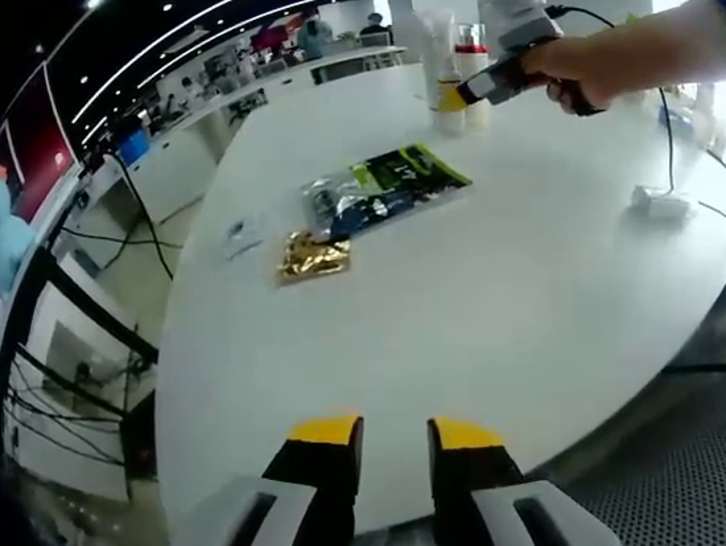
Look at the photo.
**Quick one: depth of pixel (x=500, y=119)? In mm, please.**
355 mm.

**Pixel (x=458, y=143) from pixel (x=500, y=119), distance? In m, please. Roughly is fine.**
0.13 m.

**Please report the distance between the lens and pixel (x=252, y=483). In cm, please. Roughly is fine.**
6 cm.

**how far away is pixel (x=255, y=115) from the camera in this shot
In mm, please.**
776 mm.

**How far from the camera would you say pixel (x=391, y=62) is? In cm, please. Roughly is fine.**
207 cm.

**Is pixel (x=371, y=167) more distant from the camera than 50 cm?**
No.

